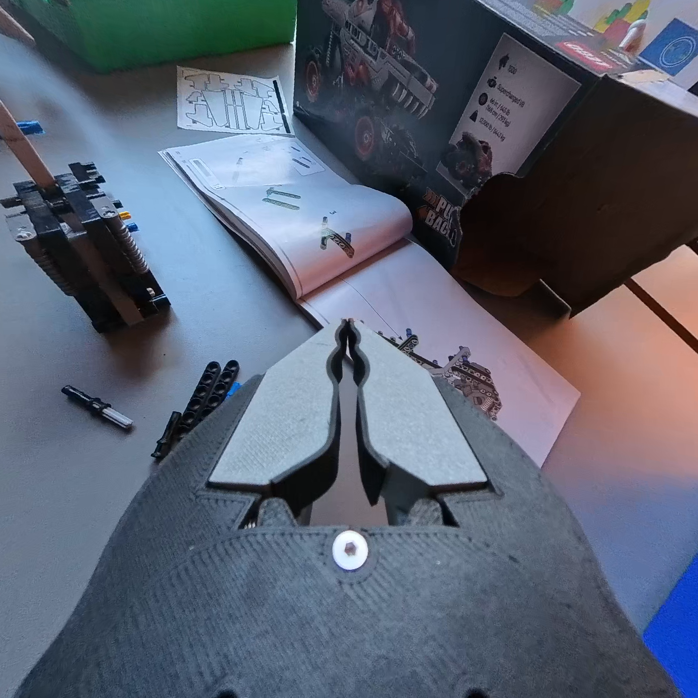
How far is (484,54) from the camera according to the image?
17.2 cm

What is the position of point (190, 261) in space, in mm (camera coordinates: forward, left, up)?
(211, 114, 63)

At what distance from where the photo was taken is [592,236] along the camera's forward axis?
0.23 metres

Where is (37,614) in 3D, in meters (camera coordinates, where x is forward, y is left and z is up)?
(0.118, 0.126, -0.107)

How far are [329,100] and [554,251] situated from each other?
0.25 meters

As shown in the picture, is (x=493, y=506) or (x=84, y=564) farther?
(x=84, y=564)

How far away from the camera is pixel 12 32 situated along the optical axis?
0.20 m

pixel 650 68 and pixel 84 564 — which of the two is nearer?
pixel 84 564

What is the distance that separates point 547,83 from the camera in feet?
0.52

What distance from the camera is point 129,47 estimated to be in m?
0.29

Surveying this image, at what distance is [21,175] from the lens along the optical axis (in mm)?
214

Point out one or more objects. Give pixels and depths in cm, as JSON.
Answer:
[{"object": "booklet", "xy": [302, 211], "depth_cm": 22.3}]

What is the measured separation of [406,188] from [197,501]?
0.896 feet

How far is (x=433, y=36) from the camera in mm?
187

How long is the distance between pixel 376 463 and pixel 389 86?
0.28m

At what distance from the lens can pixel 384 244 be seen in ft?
0.80

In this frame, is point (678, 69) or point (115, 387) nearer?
point (115, 387)

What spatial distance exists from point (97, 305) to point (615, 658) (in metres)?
0.22
